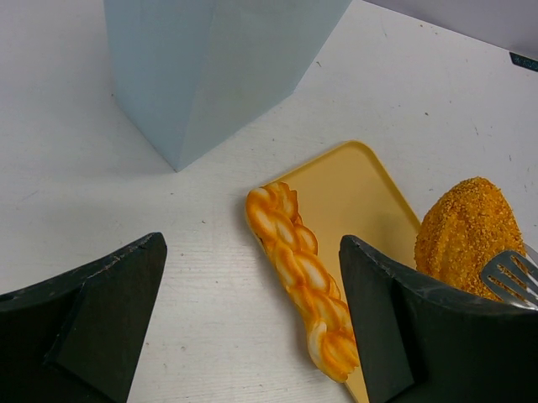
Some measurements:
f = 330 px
Check whether the golden oval loaf at pixel 288,243 sits less than 40 cm away from the jaw tips.
yes
Where is the yellow tray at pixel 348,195 left-right relative to the gripper fingers, and how far (centimeters)? Leave out the unit. Positive means right.
12.0
